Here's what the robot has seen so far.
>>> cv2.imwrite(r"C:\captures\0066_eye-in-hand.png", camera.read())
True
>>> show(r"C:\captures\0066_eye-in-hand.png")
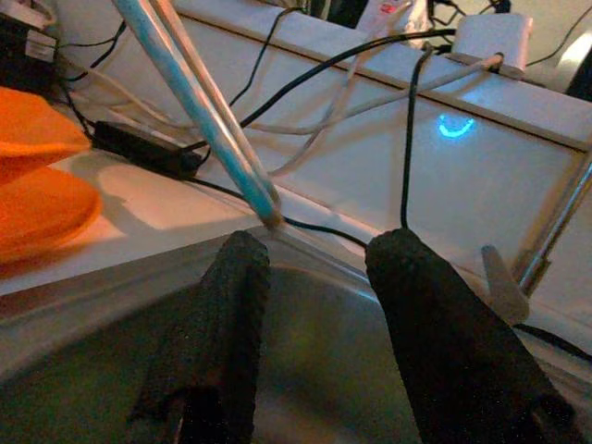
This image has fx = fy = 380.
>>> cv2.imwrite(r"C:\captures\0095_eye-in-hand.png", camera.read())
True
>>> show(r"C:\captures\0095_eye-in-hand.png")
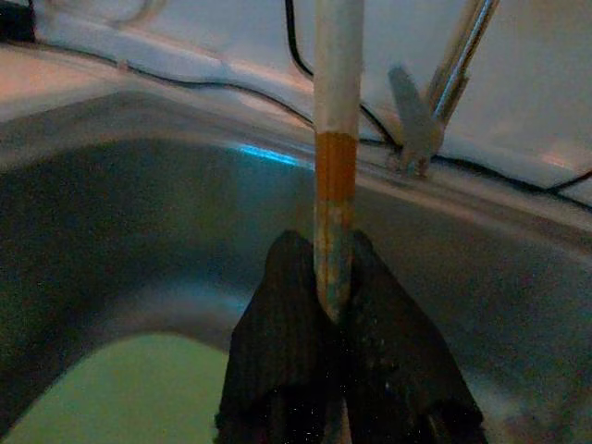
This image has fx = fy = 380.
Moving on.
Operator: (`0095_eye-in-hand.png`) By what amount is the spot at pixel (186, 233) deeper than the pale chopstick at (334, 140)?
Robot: 9.7 inches
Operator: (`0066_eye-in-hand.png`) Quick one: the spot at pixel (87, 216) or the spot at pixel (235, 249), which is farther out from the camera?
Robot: The spot at pixel (87, 216)
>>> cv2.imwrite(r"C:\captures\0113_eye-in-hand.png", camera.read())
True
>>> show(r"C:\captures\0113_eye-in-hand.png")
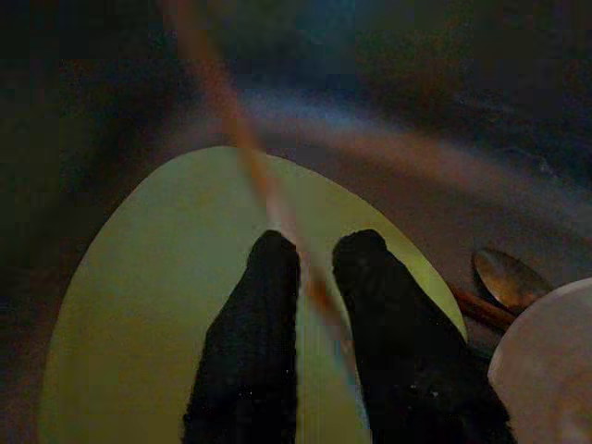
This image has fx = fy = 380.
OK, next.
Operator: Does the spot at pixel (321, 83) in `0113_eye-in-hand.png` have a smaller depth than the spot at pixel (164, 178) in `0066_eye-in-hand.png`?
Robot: Yes
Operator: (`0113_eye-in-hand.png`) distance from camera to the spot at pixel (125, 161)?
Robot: 9.2 inches
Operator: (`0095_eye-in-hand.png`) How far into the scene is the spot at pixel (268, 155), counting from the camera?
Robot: 11.9 inches
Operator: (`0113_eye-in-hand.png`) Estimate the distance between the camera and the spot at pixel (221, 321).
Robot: 2.7 inches
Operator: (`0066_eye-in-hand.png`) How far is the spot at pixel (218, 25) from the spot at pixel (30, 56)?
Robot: 10.9 inches
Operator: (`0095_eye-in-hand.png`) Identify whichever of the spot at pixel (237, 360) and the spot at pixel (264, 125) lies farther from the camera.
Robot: The spot at pixel (264, 125)
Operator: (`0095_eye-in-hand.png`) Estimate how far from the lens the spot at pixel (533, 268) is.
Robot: 11.6 inches
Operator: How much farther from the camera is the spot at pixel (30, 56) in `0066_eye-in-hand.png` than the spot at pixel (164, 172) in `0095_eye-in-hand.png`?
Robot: 9.0 inches
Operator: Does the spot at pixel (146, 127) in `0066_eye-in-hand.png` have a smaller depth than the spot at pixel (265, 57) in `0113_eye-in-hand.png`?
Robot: No
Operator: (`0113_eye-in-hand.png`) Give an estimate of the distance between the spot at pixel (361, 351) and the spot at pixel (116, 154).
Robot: 8.3 inches
